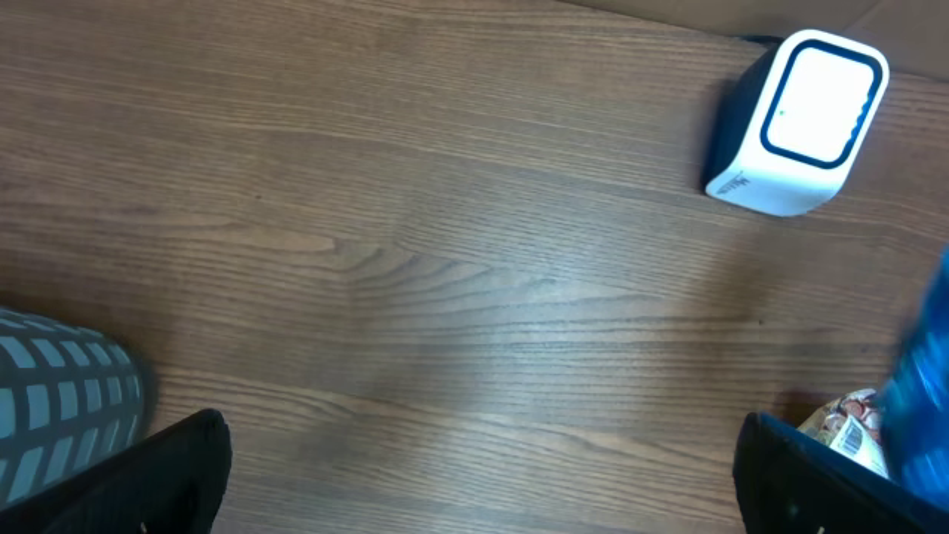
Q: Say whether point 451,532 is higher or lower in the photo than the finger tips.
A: In the photo, point 451,532 appears lower than the finger tips.
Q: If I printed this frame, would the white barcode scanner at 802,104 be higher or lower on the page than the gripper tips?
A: In the frame, the white barcode scanner at 802,104 appears higher than the gripper tips.
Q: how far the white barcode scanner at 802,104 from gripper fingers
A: 39.7 centimeters, roughly.
